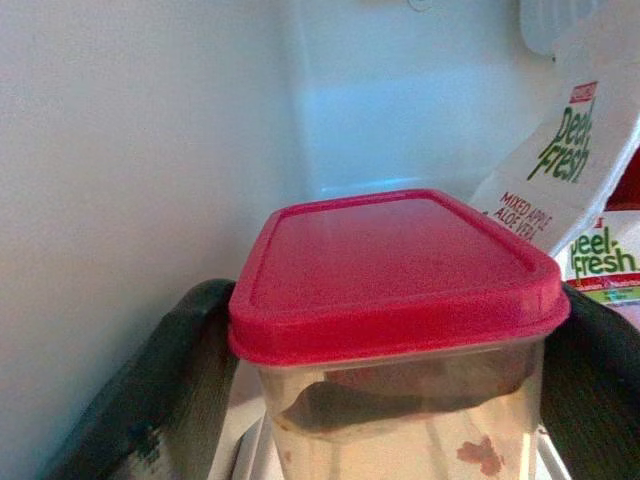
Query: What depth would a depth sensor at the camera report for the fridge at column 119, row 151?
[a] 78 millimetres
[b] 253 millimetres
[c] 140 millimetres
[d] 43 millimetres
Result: a
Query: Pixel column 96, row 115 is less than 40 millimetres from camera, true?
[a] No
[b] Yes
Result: a
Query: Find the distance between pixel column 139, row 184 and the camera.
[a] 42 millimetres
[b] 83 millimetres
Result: b
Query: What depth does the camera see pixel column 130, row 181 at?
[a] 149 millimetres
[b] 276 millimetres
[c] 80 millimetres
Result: c
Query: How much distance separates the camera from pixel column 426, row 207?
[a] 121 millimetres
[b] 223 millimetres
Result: a
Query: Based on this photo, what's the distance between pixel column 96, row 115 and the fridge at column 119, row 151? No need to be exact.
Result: 7 millimetres
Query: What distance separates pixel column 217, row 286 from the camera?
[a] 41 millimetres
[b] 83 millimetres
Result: b
